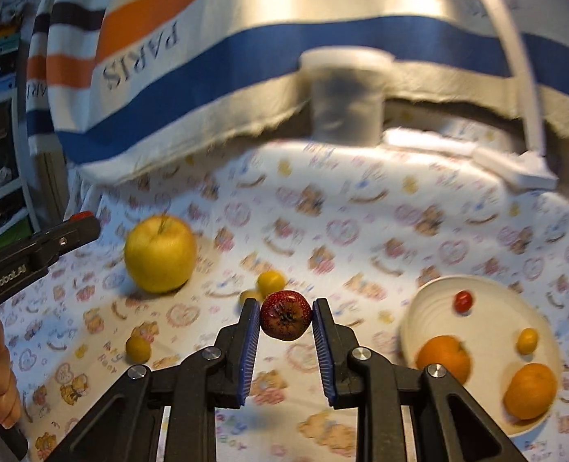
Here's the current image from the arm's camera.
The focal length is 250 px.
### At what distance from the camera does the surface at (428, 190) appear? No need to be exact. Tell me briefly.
I'd say 22cm.

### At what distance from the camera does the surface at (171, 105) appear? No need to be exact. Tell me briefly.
I'd say 24cm.

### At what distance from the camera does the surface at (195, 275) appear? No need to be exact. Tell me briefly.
I'd say 29cm.

